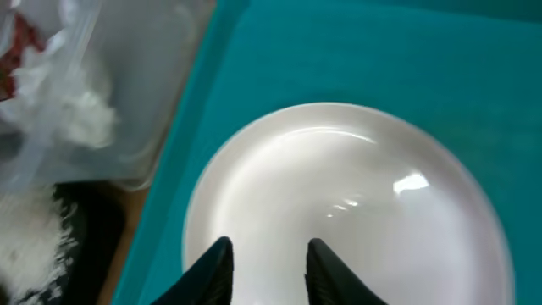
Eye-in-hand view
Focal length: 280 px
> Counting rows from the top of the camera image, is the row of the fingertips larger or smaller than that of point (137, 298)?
smaller
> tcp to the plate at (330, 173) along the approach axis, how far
8.9 centimetres
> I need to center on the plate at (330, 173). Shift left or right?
right
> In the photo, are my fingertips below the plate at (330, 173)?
yes
